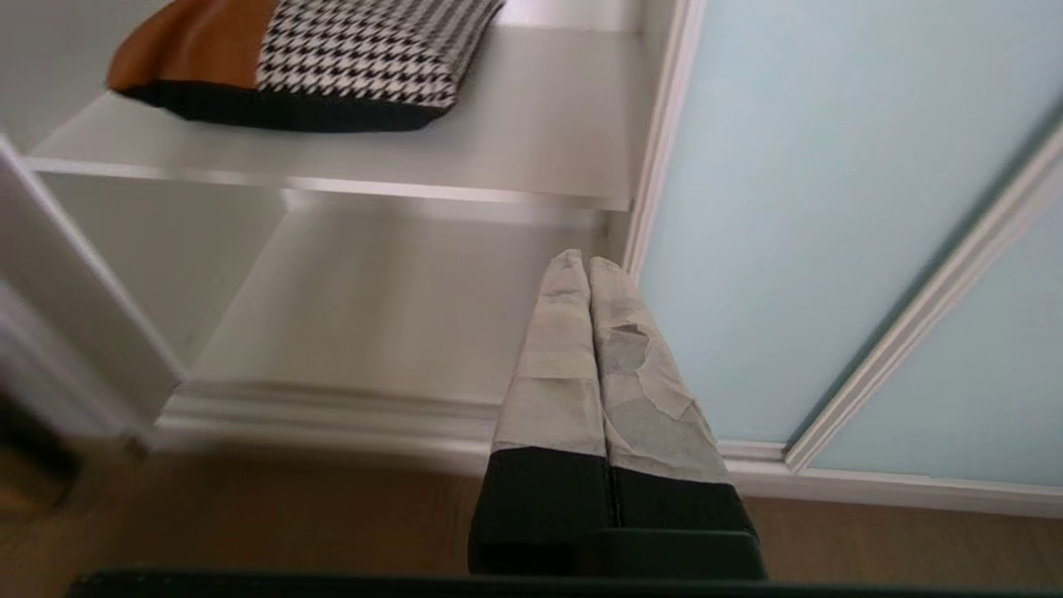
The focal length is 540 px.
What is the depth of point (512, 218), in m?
1.24
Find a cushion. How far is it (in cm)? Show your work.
Location: (289, 65)
Opposite edges: (111, 66), (467, 66)
Span in the image = 467 - 111 = 356 px
Real span ~ 38.6 cm
Distance = focal length * real span / span in the image = 540 * 38.6 / 356 = 58.6 cm
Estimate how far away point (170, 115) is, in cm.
69.4
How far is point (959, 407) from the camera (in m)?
0.76
